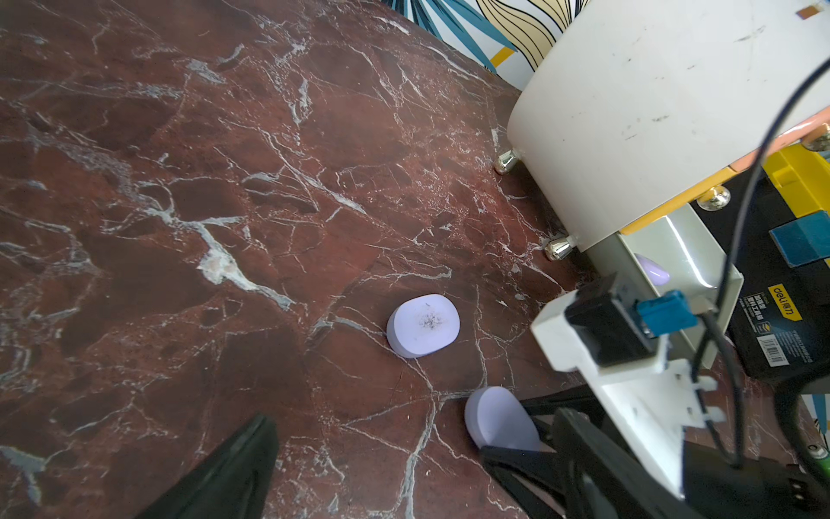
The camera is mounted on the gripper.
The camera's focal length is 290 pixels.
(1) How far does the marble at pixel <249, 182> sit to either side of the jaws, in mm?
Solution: 135 millimetres to the left.
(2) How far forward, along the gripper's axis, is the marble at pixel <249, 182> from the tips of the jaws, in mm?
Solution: 176 millimetres.
